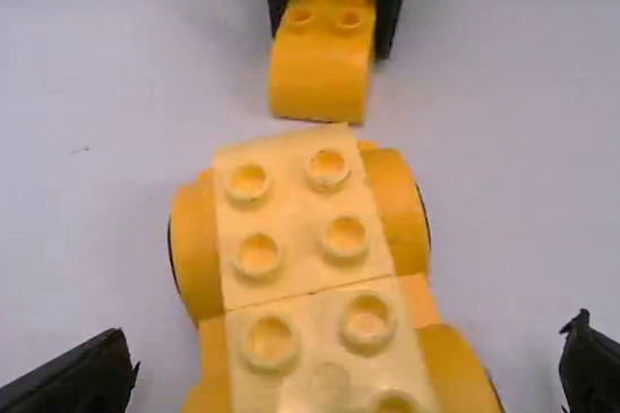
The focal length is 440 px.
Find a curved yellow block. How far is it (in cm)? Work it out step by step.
Position in the image: (392, 180)
Endpoints: (382, 150), (419, 272)
Span in the image = sqrt((419 - 382)^2 + (272 - 150)^2) = 127 px
Physical span: about 3.1 cm
Depth = focal length * physical span / span in the image = 440 * 3.1 / 127 = 10.7 cm
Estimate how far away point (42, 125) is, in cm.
15.6
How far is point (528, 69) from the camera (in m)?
0.170
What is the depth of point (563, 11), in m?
0.189
